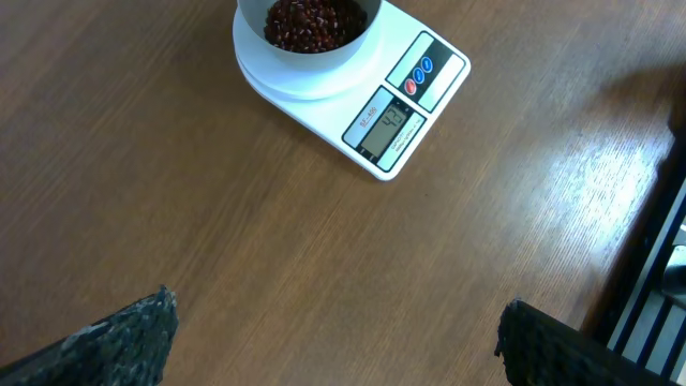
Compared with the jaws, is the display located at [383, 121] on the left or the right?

Right

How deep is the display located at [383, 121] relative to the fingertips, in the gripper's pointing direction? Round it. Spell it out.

Twenty-six centimetres

